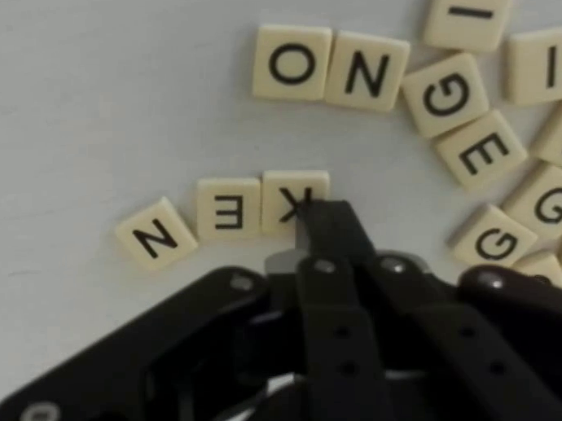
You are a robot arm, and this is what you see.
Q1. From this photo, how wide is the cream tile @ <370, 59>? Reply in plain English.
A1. It's about 1.9 cm across.

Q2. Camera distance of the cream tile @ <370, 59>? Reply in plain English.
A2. That's 15.2 cm.

